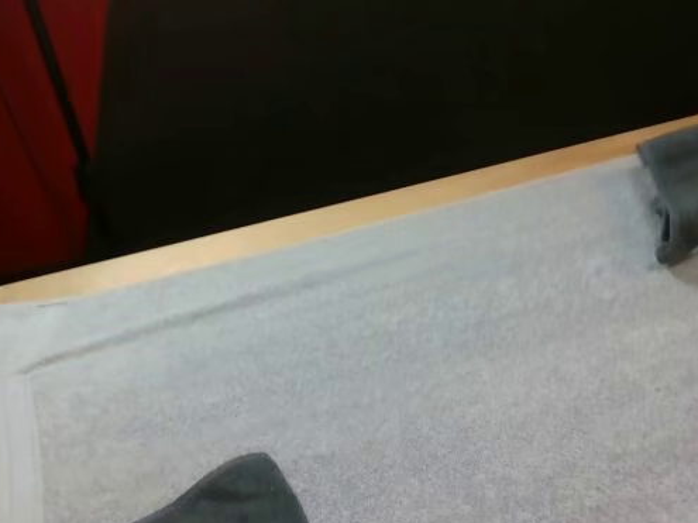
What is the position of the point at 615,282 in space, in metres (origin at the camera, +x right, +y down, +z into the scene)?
(0.198, 0.016, 0.638)

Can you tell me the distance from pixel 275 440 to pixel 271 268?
18.0cm

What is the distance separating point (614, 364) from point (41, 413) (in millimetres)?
413

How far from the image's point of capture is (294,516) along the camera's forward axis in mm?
530

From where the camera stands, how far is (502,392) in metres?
0.579

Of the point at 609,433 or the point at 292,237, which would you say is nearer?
the point at 609,433

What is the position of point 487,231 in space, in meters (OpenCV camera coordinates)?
(0.114, -0.024, 0.706)

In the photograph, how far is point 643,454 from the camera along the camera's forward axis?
1.719 feet

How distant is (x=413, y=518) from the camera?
20.42 inches

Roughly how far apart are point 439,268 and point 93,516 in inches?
12.27

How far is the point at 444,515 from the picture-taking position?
1.695ft

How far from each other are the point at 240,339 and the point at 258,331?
1.5cm

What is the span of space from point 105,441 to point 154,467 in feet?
0.159

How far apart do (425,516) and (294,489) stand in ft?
0.284

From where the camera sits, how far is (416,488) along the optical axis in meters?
0.534

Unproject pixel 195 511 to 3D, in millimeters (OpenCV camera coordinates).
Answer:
(-97, 158, 545)

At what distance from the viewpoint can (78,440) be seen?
0.614 m

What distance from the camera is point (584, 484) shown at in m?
0.516

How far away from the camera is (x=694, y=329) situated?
1.940ft
